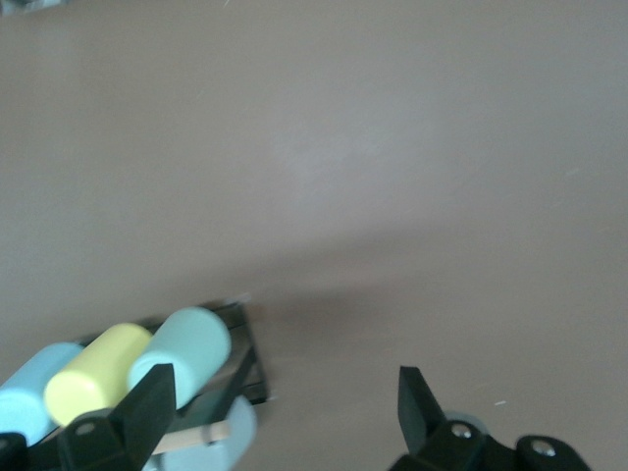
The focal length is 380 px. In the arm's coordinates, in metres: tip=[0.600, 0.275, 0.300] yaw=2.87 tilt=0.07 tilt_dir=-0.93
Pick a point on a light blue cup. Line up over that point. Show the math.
Light blue cup: at (192, 340)
Where the gripper would land: (319, 267)
Offset right in the image ≈ -0.114 m
Offset up in the image ≈ -0.049 m
Image right, in the arm's axes = (cos(yaw), sin(yaw)) = (cos(2.87), sin(2.87)) = (-0.963, 0.268)
Image up, in the arm's axes = (-sin(yaw), cos(yaw)) = (-0.268, -0.963)
Move = offset right × image right + offset up × image up = -0.114 × (-0.963, 0.268) + (-0.049) × (-0.268, -0.963) = (0.123, 0.017) m
Target = tip + move = (0.600, 0.275) + (0.123, 0.017) = (0.723, 0.292) m
Length of the move = √(0.123² + 0.017²) = 0.124 m
Already lined up (within 0.02 m)? 0.124 ≥ 0.02, so no
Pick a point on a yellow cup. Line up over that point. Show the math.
Yellow cup: at (90, 383)
Where the gripper would land: (319, 267)
Offset right in the image ≈ -0.186 m
Offset up in the image ≈ -0.070 m
Image right, in the arm's axes = (cos(yaw), sin(yaw)) = (cos(2.87), sin(2.87)) = (-0.963, 0.268)
Image up, in the arm's axes = (-sin(yaw), cos(yaw)) = (-0.268, -0.963)
Move = offset right × image right + offset up × image up = -0.186 × (-0.963, 0.268) + (-0.070) × (-0.268, -0.963) = (0.198, 0.018) m
Target = tip + move = (0.600, 0.275) + (0.198, 0.018) = (0.798, 0.293) m
Length of the move = √(0.198² + 0.018²) = 0.199 m
Already lined up (within 0.02 m)? 0.199 ≥ 0.02, so no
